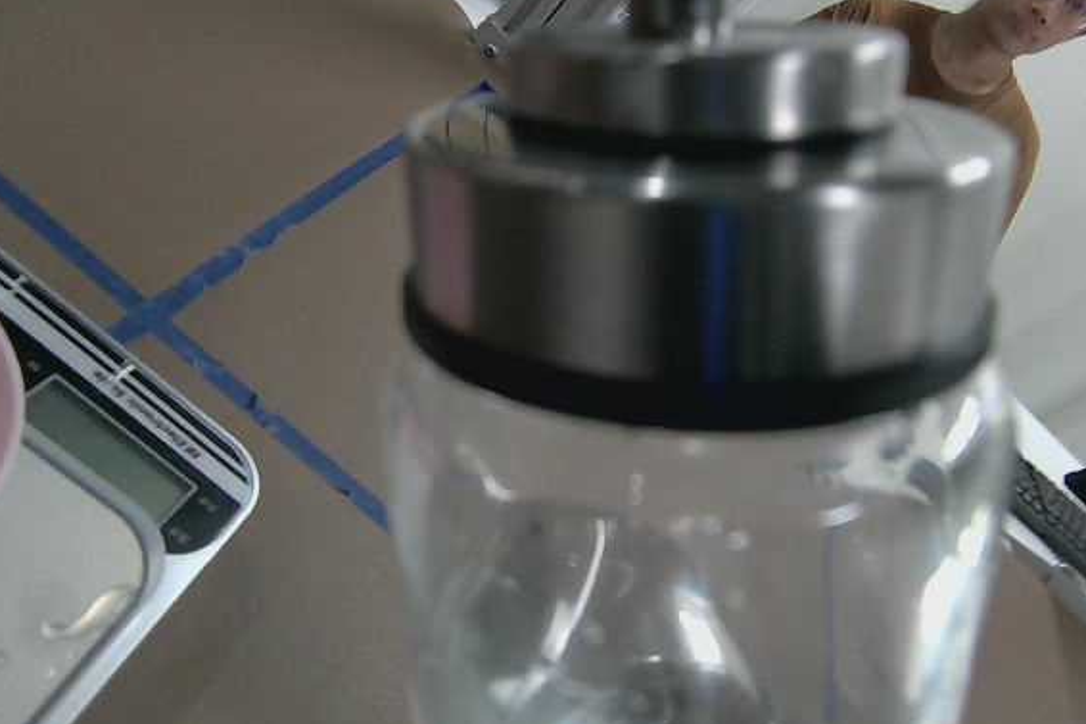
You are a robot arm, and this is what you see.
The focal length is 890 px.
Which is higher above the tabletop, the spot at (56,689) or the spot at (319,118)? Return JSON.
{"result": "spot at (56,689)"}

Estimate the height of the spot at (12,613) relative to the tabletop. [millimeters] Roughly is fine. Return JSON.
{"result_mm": 35}

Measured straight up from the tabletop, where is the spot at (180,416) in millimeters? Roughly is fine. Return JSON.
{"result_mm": 22}

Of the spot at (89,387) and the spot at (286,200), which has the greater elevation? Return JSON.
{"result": "spot at (89,387)"}

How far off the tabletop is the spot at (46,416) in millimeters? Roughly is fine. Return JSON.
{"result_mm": 22}

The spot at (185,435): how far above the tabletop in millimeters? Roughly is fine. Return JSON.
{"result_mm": 23}

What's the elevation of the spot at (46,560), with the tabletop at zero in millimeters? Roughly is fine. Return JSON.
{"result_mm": 35}

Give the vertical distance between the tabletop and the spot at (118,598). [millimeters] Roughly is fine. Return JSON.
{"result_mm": 36}

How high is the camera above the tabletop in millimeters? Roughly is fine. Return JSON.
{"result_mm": 272}

